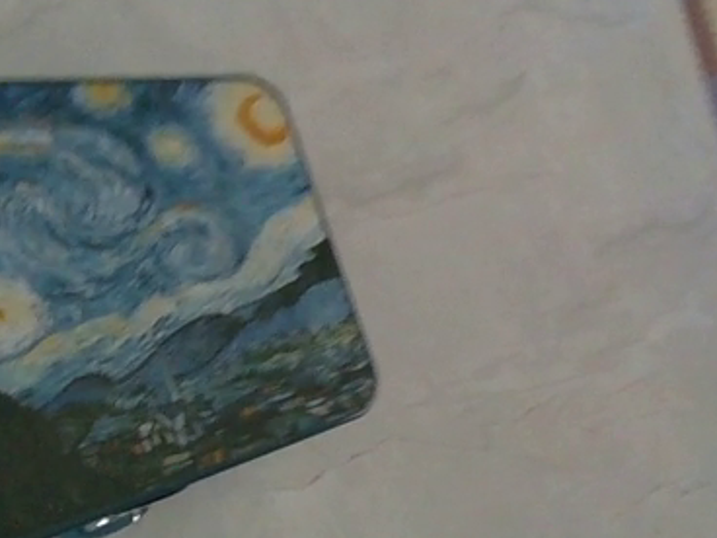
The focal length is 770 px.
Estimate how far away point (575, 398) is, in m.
0.453
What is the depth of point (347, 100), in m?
0.401
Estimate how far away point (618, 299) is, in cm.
50.5
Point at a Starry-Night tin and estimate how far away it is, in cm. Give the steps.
Position in the image: (73, 316)
Opposite edges: (99, 81), (106, 517)
Size in the image = √((106 - 99)² + (517 - 81)²) = 436 px
Physical size ≈ 13.2 cm
Distance from the camera = focal length · physical size / size in the image = 770 · 13.2 / 436 = 23.3 cm
